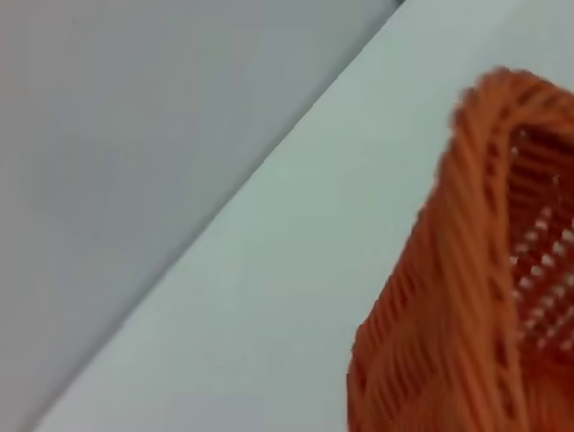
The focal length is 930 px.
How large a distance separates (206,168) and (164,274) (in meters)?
0.07

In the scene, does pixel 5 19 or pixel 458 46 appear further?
pixel 458 46

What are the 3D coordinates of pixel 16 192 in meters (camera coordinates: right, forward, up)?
(-0.123, 0.423, 0.011)

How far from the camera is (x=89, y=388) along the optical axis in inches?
20.59

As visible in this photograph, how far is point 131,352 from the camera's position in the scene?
1.708ft

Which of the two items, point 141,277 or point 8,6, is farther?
point 141,277

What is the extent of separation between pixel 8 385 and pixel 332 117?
227mm

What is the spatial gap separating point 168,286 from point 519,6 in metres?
0.24

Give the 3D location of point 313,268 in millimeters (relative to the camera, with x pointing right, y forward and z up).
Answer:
(14, 481, -27)

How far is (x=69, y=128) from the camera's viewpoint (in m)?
0.42

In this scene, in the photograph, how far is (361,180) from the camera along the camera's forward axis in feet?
1.61

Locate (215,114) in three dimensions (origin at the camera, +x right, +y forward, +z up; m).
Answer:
(-0.037, 0.480, 0.052)

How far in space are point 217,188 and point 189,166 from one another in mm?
32

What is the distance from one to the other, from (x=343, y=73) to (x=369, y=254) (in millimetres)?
115

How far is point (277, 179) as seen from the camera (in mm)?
520

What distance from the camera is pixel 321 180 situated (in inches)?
19.90

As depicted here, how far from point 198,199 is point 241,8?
0.11m

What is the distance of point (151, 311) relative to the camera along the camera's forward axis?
1.721ft

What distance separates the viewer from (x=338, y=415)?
44.4 cm

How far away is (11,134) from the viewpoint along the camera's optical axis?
40.3cm

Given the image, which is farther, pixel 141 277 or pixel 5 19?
pixel 141 277
